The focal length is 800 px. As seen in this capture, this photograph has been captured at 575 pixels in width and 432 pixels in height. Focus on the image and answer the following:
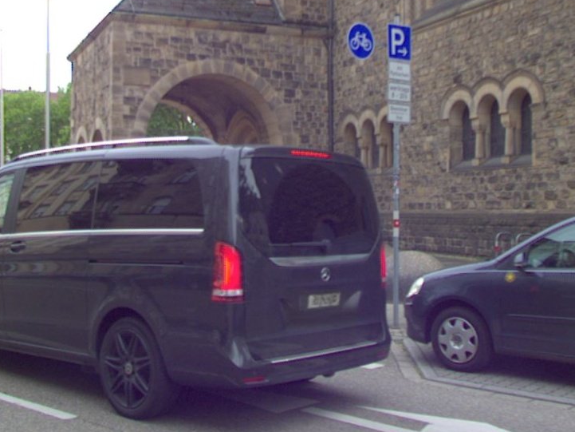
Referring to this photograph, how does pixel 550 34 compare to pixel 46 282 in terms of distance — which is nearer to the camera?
pixel 46 282

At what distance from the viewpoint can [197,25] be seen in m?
23.3

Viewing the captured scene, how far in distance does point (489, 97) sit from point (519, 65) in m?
1.14

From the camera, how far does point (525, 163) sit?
58.2 ft

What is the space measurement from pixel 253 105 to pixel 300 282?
66.6 ft

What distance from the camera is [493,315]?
683 centimetres

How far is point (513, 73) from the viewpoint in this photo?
1778 centimetres

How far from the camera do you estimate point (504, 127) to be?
59.8 feet

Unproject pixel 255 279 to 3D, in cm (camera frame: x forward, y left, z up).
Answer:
(492, 20, -38)

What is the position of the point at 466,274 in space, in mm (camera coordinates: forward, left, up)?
(7152, -1565, -495)

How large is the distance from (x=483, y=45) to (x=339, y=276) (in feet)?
47.3

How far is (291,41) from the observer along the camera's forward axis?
24817mm

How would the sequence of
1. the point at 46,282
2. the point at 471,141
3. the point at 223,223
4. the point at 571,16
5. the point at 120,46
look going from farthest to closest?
the point at 120,46 > the point at 471,141 > the point at 571,16 > the point at 46,282 > the point at 223,223

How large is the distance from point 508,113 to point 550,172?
6.14 ft

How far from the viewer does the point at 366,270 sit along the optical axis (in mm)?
5731

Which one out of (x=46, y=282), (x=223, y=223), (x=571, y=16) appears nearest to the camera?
(x=223, y=223)

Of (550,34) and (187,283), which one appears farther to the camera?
(550,34)

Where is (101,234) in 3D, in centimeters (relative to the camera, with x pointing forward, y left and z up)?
(557, 132, -13)

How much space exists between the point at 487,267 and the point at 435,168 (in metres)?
13.4

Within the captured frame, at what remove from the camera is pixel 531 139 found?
1788cm

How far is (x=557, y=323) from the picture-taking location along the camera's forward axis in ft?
21.5

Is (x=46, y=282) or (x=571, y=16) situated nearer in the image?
(x=46, y=282)

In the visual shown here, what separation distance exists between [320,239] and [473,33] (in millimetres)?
14792
